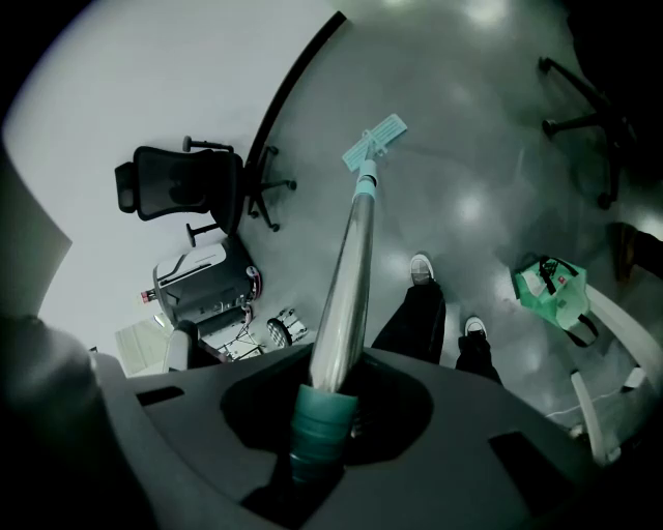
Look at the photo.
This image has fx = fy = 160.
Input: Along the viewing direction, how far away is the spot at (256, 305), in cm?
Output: 205.9 centimeters
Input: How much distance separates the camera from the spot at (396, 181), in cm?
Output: 67.3 centimeters
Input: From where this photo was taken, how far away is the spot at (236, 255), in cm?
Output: 167.3 centimeters
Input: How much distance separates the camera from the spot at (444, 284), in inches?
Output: 25.8 inches
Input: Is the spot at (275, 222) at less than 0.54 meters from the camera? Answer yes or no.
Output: No
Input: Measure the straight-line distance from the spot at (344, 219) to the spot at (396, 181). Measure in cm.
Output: 35.5 centimeters
